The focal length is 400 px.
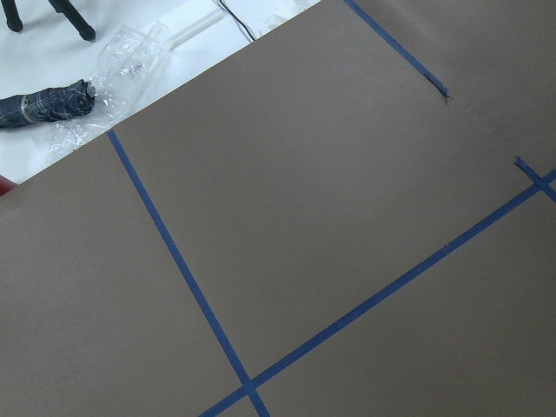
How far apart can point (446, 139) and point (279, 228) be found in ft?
0.775

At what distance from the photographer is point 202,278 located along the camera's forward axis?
485 mm

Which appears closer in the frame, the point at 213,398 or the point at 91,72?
the point at 213,398

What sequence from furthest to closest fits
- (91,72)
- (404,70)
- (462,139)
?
(91,72)
(404,70)
(462,139)

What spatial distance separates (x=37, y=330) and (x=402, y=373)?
42.9 cm

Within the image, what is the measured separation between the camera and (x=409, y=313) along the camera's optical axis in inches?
17.23

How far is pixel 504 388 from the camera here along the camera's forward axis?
1.311ft

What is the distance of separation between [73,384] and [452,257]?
1.489ft

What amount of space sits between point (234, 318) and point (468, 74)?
432 millimetres

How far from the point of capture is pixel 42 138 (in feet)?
2.345

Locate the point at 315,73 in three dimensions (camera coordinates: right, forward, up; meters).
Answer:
(0.052, 0.566, 0.193)

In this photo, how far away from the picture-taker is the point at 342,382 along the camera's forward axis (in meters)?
0.423

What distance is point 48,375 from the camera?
1.540 ft

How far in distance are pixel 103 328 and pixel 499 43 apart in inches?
24.65

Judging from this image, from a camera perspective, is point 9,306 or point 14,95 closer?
point 9,306

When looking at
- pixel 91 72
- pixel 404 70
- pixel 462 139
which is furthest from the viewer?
pixel 91 72

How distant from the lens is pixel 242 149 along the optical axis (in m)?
0.540

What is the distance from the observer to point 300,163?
52.0 centimetres

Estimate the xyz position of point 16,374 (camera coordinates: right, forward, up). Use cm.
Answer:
(-31.0, 47.5, -19.4)

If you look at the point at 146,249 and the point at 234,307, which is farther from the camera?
the point at 146,249

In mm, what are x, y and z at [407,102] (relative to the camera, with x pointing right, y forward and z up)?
(168, 529, 141)

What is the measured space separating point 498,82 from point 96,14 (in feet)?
2.490

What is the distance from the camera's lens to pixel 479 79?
0.526m
